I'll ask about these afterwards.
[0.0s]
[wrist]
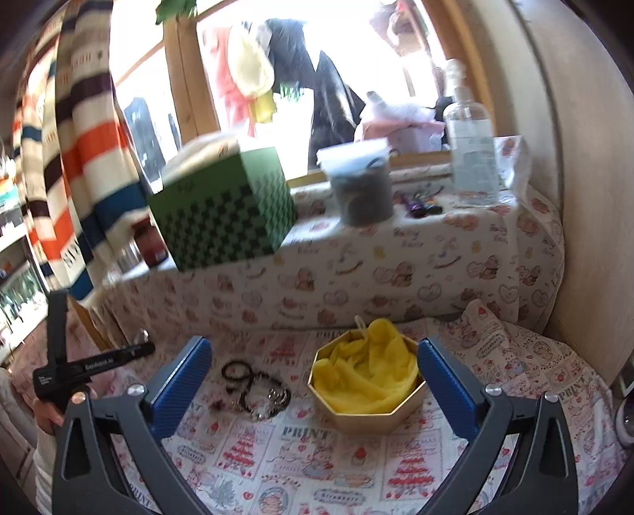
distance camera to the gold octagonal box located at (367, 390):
9in
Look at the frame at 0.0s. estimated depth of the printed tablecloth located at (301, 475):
6in
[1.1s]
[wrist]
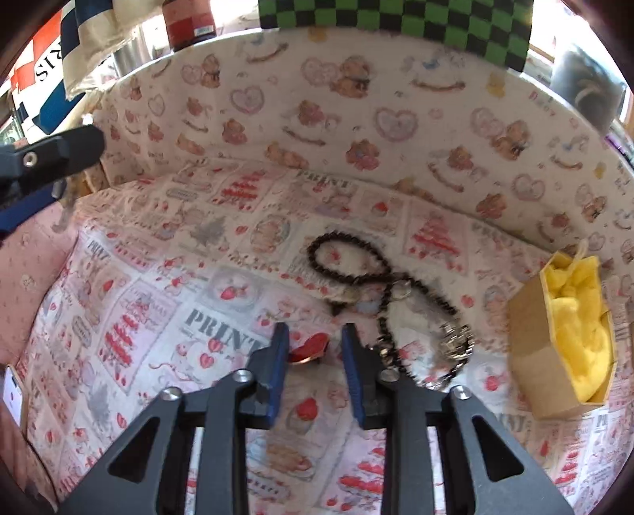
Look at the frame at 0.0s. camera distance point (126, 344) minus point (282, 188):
8in
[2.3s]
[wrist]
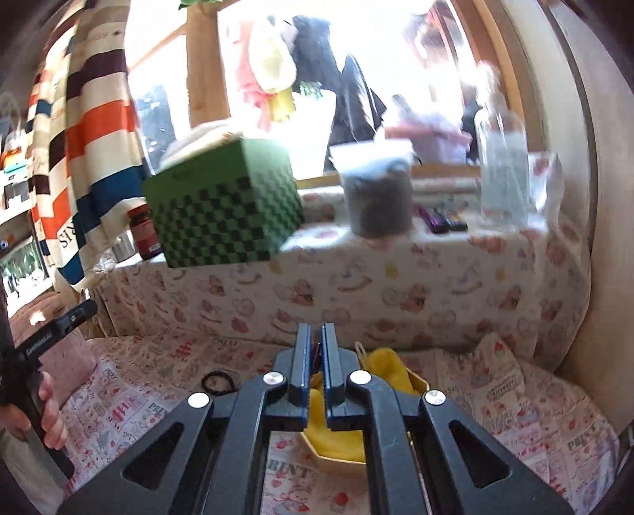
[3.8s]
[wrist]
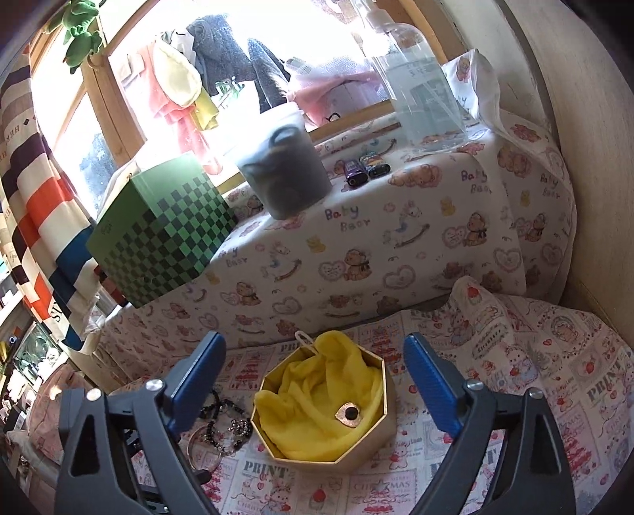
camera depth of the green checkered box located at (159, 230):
8in
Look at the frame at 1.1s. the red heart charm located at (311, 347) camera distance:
5in
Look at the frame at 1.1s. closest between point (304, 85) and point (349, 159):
point (304, 85)
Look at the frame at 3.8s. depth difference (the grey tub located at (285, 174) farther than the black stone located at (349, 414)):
2in
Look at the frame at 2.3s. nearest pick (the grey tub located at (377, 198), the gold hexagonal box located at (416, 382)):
the gold hexagonal box
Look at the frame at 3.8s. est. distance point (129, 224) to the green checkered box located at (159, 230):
2in
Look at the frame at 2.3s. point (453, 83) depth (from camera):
22in
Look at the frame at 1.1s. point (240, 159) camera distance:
9in
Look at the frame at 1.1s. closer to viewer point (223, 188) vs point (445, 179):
point (445, 179)
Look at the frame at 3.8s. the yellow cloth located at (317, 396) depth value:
8in
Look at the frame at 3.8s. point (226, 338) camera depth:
13in
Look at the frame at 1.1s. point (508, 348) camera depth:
5in
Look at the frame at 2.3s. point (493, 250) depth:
8in
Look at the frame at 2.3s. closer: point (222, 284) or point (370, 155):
point (370, 155)
